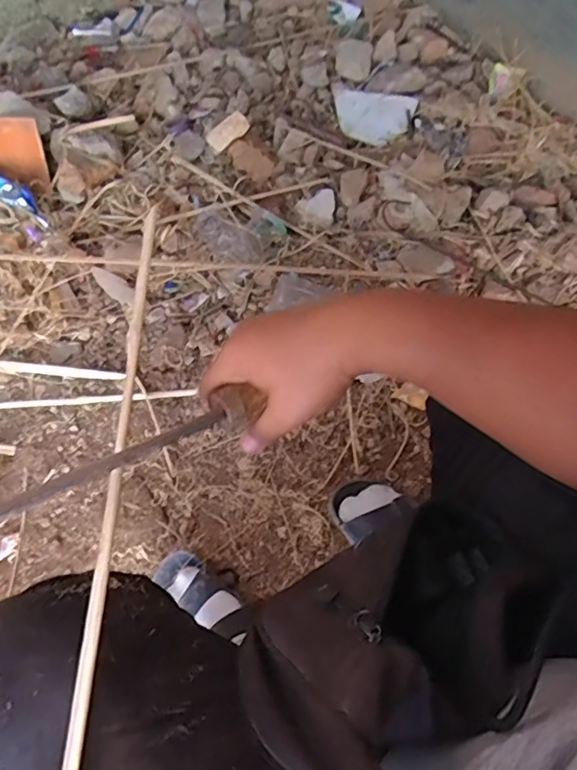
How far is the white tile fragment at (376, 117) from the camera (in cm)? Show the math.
Endpoints: (333, 97), (417, 108)
Real span ≈ 16.7 cm
Span in pixels = √((417 - 333)² + (108 - 97)²) = 85 px
Focal length ≈ 550 px
Distance = focal length · real span / span in pixels = 550 · 16.7 / 85 = 108.1 cm
